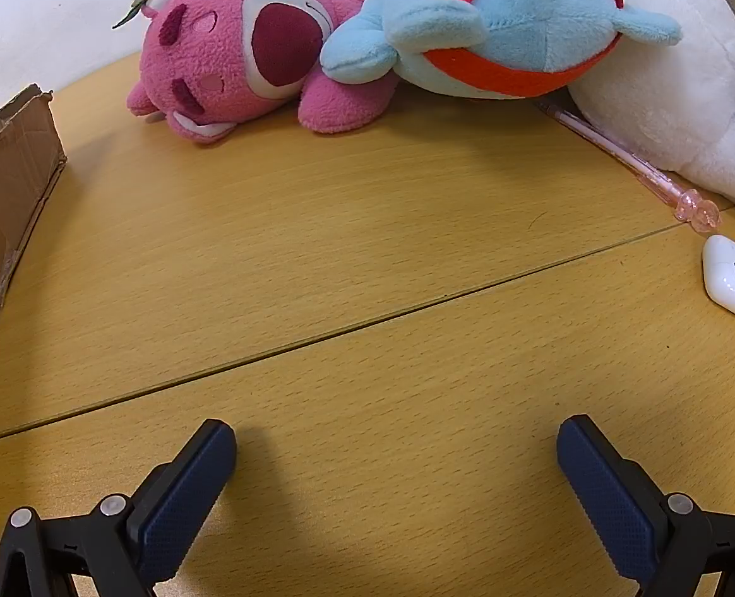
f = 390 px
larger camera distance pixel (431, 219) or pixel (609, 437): pixel (431, 219)
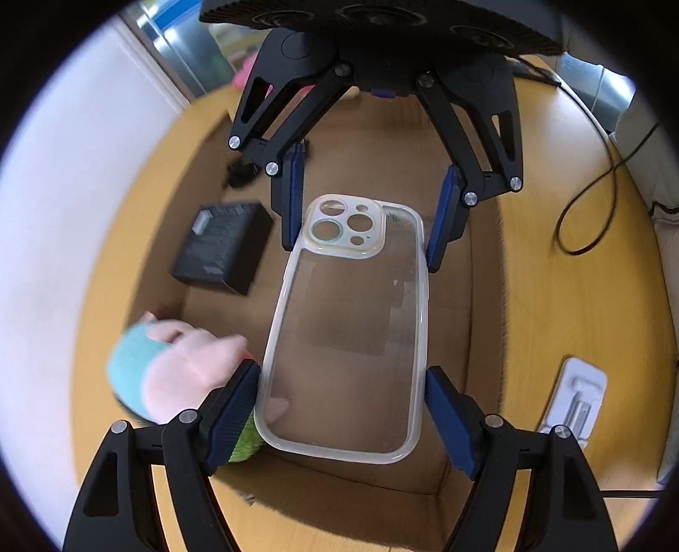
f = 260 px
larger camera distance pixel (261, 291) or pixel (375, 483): pixel (261, 291)
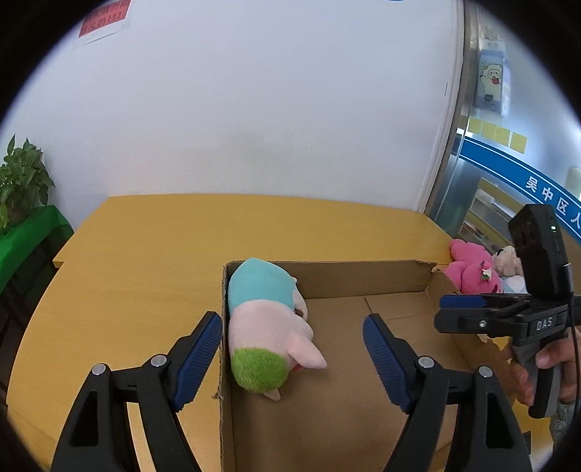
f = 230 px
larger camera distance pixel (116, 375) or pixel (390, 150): pixel (390, 150)
